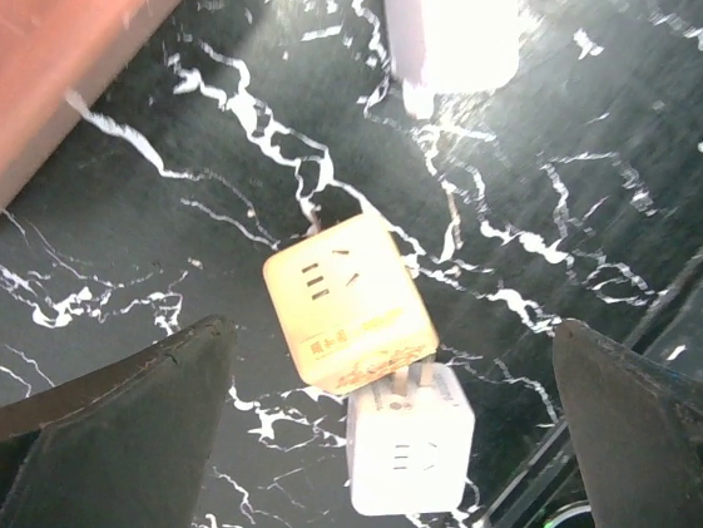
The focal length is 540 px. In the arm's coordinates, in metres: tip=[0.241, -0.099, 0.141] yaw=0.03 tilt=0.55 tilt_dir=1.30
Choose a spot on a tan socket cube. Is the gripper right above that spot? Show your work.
Tan socket cube: pixel (352, 315)
Where the gripper would land: (358, 236)
Gap right in the image ~ -0.006 m
Gap up in the image ~ -0.026 m
Image right, in the arm's axes = (cos(yaw), sin(yaw)) = (cos(0.03), sin(0.03)) = (1.000, 0.030)
Image up, in the arm's axes = (-sin(yaw), cos(yaw)) = (-0.030, 1.000)
Move = gap right * image right + gap up * image up = -0.006 * (1.000, 0.030) + (-0.026) * (-0.030, 1.000) = (-0.005, -0.026) m
Target = tip + move = (0.241, -0.099) + (-0.005, -0.026) = (0.236, -0.125) m
Distance to move = sqrt((-0.005)**2 + (-0.026)**2) = 0.026 m
Lined up (within 0.02 m)? 0.026 >= 0.02, so no
